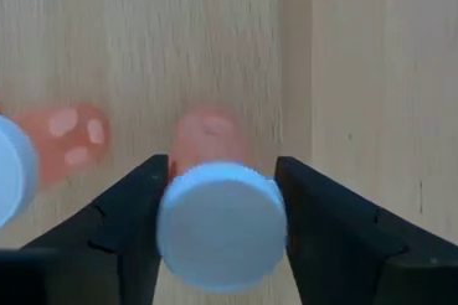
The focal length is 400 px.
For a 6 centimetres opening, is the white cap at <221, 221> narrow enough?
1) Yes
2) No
1) Yes
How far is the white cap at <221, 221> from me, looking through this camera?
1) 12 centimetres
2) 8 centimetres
2) 8 centimetres
